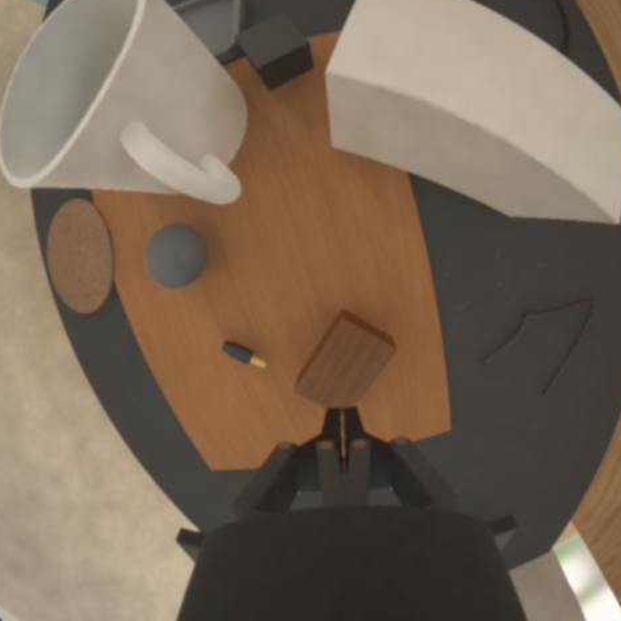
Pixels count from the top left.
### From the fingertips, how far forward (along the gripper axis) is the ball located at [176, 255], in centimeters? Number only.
3.3

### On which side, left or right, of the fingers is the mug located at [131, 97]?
left

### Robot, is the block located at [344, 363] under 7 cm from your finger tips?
yes

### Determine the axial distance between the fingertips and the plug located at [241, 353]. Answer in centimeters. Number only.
6.0

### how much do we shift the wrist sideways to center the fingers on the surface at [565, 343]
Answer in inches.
7.8 to the right

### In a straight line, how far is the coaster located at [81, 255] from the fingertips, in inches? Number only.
9.2

